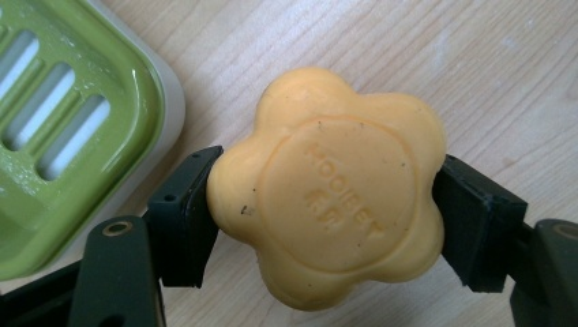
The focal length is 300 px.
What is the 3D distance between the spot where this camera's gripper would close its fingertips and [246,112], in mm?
40

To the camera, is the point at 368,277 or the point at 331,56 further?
the point at 331,56

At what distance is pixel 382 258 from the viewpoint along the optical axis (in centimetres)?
7.1

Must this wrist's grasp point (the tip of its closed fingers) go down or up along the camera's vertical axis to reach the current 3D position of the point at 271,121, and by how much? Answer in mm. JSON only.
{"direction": "up", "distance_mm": 18}

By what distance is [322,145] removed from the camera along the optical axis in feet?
0.22

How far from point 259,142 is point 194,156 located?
32 mm

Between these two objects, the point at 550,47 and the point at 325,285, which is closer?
the point at 325,285

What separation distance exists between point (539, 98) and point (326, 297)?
116 mm

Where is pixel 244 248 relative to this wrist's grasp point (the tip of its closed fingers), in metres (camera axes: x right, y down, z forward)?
(-0.029, 0.029, 0.015)

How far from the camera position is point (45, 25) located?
11.0 cm

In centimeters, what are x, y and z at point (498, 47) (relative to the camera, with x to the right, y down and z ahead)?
(8.1, -4.5, 11.4)

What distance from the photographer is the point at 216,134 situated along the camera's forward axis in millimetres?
122

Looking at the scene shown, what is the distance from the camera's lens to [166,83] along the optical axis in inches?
3.79

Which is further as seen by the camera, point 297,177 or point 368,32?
point 368,32

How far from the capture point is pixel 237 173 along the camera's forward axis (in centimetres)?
7.1

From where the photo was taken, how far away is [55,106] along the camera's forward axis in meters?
0.12

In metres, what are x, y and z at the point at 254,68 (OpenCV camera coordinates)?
(-0.014, -0.038, 0.118)

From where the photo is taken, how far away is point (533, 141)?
118 millimetres

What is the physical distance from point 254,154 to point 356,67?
68 mm

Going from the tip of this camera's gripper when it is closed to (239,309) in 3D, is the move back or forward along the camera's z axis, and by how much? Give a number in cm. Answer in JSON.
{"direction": "forward", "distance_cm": 1.9}

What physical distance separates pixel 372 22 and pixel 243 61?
0.05m

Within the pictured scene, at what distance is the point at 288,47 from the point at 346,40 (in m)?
0.02

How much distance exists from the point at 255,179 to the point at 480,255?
2.20 inches

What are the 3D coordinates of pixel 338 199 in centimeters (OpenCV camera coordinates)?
(1.1, 0.8, 6.8)

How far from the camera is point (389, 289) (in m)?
0.13
